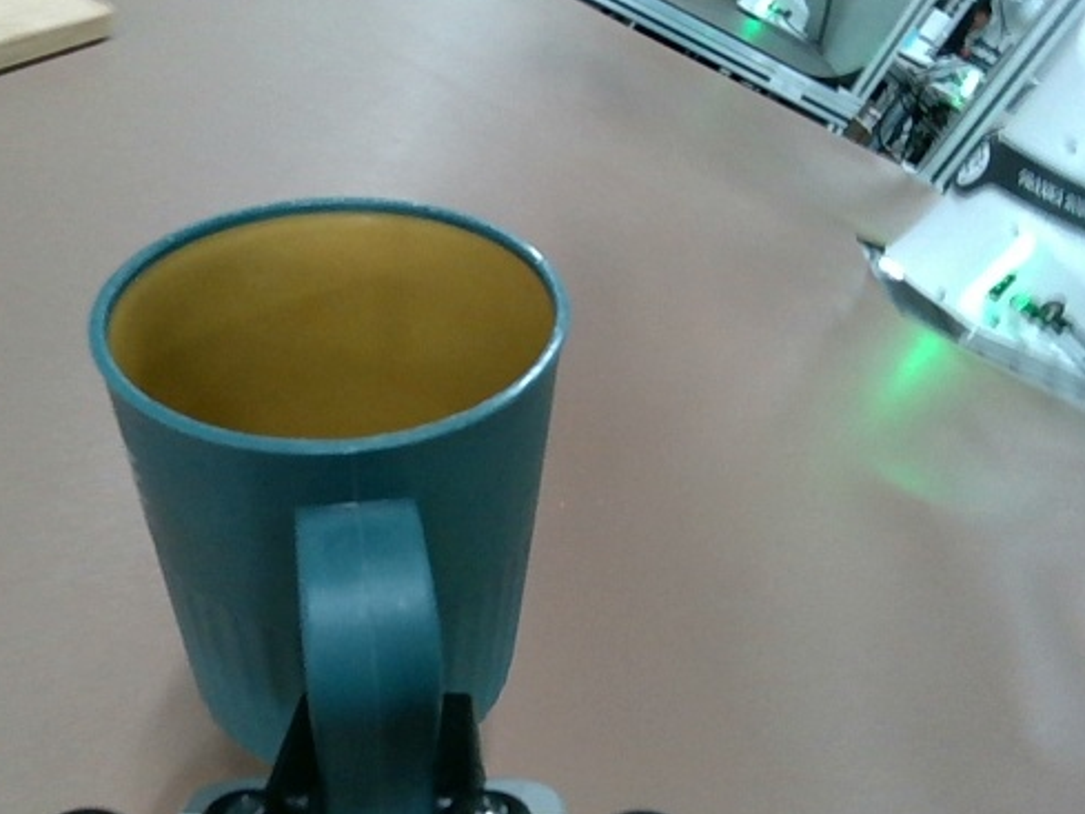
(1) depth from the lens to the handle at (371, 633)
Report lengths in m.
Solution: 0.111m
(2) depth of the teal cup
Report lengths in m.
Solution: 0.184m
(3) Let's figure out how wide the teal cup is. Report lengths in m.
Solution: 0.069m
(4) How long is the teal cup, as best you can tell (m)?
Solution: 0.109m
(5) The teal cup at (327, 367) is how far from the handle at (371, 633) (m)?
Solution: 0.084m
